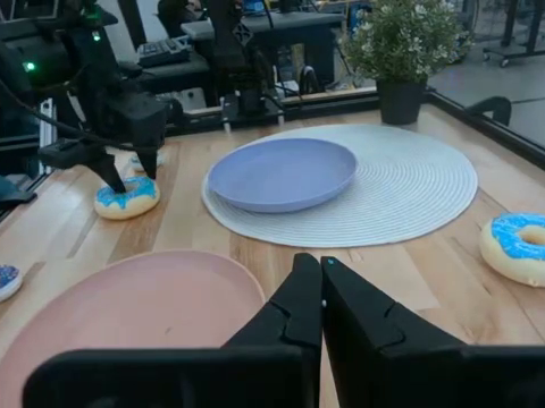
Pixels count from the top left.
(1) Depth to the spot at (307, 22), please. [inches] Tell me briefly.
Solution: Along the camera's viewing axis, the spot at (307, 22) is 46.0 in out.
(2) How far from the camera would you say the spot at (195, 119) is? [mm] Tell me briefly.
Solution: The distance from the camera to the spot at (195, 119) is 747 mm.
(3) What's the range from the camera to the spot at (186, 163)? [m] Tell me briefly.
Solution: Seen from the camera, the spot at (186, 163) lies at a depth of 0.617 m.
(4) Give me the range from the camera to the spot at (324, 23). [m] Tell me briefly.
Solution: From where the picture was taken, the spot at (324, 23) is about 1.195 m away.
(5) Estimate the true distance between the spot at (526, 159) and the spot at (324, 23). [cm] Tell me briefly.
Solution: The straight-line distance between the spot at (526, 159) and the spot at (324, 23) is 90.2 cm.
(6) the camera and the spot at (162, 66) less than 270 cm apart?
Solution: Yes
